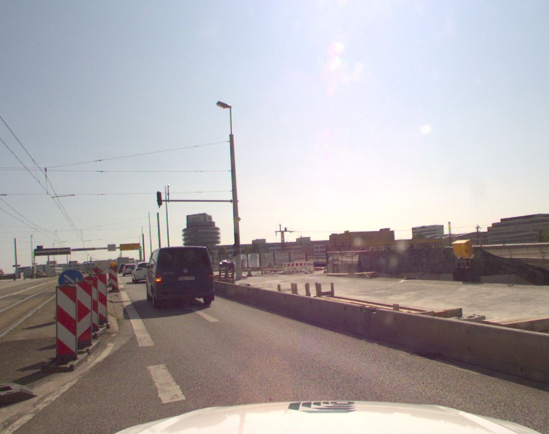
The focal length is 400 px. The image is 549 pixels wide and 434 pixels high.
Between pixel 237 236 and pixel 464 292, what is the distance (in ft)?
58.7

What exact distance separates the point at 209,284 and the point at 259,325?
4.05 m

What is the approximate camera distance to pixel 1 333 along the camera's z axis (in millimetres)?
9774

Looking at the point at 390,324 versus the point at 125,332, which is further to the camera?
the point at 125,332

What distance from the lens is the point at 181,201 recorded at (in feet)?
89.1

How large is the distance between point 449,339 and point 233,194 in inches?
942

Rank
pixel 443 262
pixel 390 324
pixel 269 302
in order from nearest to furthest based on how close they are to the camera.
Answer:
1. pixel 390 324
2. pixel 269 302
3. pixel 443 262

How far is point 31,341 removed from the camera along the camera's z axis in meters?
8.24

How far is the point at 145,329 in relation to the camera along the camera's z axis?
9419 millimetres

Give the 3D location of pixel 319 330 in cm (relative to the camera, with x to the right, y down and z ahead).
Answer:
(93, 224, 790)

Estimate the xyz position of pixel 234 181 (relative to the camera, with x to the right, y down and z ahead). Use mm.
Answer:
(-2632, -2403, 28681)

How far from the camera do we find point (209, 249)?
42.4 feet

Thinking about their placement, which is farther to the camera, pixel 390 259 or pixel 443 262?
pixel 390 259

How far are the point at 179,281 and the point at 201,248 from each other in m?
1.26

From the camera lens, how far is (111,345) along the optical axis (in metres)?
7.74

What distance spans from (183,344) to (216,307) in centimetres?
515

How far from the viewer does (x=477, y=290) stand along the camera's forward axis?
12562 mm

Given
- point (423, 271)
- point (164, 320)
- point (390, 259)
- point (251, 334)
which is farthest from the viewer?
point (390, 259)

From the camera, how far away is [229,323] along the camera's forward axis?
375 inches

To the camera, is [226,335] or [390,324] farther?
[226,335]

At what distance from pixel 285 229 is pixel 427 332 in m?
55.6

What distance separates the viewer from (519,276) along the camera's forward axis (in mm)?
14237

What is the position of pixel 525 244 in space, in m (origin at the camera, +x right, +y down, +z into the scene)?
(9.28, 0.97, 13.98)
